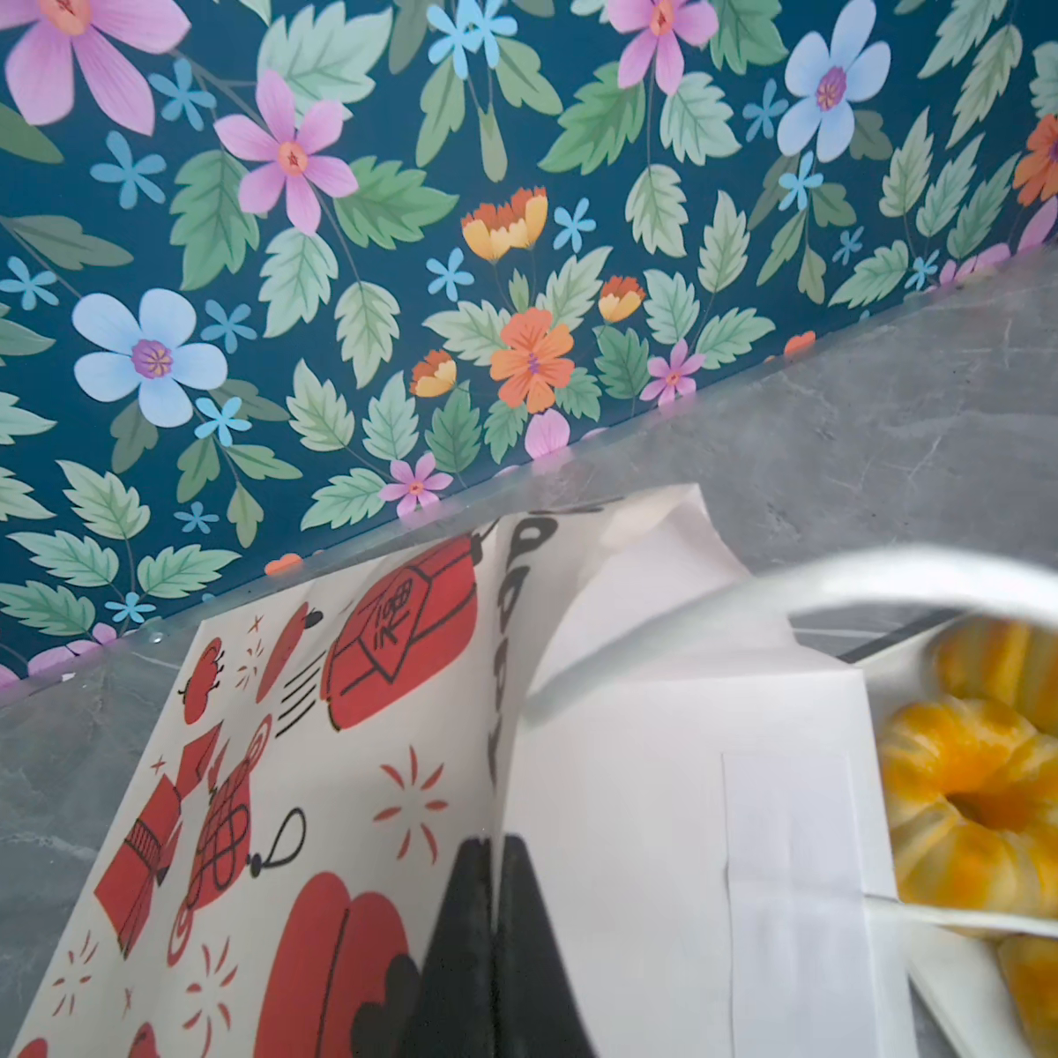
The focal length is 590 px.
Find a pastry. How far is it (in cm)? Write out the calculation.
Position in the image: (998, 813)
Edges: (984, 909), (1003, 706)
Size in the image = √((1003 - 984)² + (909 - 706)²) = 204 px
Physical size ≈ 8.0 cm
Distance from the camera = focal length × physical size / size in the image = 590 × 8.0 / 204 = 23.1 cm
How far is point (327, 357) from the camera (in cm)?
42.2
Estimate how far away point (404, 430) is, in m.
0.48
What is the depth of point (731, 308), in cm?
50.1
